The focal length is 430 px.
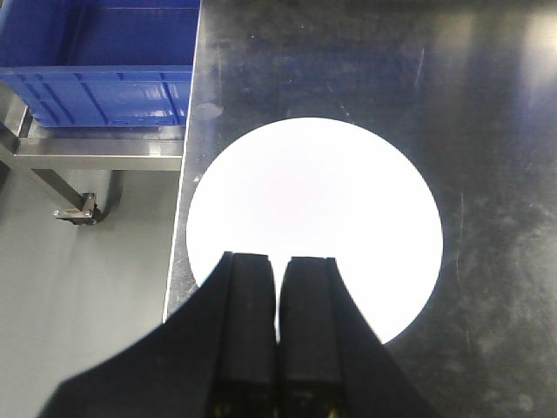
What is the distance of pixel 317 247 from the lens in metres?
0.332

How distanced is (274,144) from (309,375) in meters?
0.292

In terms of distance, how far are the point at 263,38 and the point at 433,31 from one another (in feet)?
0.544

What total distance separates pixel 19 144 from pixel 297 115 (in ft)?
2.269

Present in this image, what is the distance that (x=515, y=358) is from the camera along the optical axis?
295mm

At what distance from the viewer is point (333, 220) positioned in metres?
0.342

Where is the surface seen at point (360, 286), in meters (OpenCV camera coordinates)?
(0.068, 0.072, 0.318)

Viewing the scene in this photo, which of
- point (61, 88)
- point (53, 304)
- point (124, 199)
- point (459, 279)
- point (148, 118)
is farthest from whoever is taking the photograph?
point (124, 199)

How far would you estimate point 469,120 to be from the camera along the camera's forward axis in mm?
377

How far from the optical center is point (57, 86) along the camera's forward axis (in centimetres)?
74.2

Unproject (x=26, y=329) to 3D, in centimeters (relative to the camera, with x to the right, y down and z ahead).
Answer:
(-62.4, 36.2, 112.0)

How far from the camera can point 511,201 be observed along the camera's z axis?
13.53 inches

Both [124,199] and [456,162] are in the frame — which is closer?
[456,162]

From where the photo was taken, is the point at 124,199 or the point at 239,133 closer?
the point at 239,133

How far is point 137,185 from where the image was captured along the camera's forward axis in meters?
1.293

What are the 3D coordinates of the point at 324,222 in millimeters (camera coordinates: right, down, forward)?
(44, 26, 342)

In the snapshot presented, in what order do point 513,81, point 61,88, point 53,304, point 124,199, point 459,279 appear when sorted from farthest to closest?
point 124,199
point 53,304
point 61,88
point 513,81
point 459,279

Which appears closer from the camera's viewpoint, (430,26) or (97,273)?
(430,26)

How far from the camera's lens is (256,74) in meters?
0.405

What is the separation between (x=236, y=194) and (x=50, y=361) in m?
0.990

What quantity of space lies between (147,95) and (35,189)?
2.399 feet

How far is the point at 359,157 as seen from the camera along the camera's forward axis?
359 millimetres
